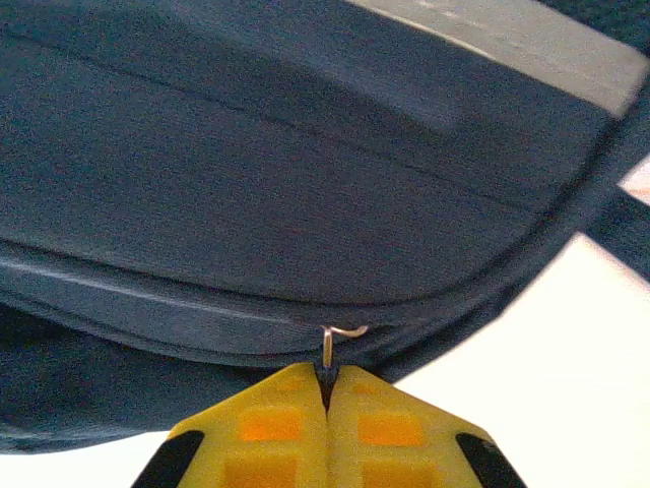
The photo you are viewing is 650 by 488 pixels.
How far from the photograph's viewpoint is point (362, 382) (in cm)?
8.1

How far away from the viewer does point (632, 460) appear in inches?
8.48

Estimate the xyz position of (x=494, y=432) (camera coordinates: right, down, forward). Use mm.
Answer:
(89, 98, 204)

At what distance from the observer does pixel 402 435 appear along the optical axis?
0.230ft

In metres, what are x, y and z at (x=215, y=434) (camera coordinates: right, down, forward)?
(-0.017, 0.030, 0.062)

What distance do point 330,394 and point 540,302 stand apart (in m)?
0.142

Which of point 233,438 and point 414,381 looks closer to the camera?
point 233,438

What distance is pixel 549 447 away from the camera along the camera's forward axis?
21.0 cm

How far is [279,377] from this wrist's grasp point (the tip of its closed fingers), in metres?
0.017

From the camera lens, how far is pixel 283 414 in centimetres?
7.1

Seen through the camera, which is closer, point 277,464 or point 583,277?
point 277,464

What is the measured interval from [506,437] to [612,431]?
57mm

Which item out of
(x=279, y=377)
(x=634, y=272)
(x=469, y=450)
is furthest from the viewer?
(x=634, y=272)

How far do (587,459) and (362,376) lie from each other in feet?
0.684

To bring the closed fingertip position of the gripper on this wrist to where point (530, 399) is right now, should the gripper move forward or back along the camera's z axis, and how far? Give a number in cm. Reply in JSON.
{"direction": "forward", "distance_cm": 10.4}

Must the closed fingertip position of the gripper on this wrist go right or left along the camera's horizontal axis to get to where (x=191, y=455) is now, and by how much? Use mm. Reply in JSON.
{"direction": "left", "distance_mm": 20}

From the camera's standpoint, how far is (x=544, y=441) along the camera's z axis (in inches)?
8.20

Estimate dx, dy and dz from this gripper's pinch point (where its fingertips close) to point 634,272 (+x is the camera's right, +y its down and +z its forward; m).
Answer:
(0.137, -0.021, 0.081)

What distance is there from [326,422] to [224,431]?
0.054ft

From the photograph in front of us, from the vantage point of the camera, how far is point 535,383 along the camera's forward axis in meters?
0.195

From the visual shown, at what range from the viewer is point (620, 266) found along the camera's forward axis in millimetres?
174

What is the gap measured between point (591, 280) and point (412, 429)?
152 millimetres

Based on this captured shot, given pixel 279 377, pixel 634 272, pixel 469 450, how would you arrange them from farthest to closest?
1. pixel 634 272
2. pixel 279 377
3. pixel 469 450

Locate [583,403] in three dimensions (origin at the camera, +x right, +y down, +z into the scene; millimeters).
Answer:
(133, 82, 200)

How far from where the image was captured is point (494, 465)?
0.055 metres

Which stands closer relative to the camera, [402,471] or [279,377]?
[402,471]

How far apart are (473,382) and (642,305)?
0.084m
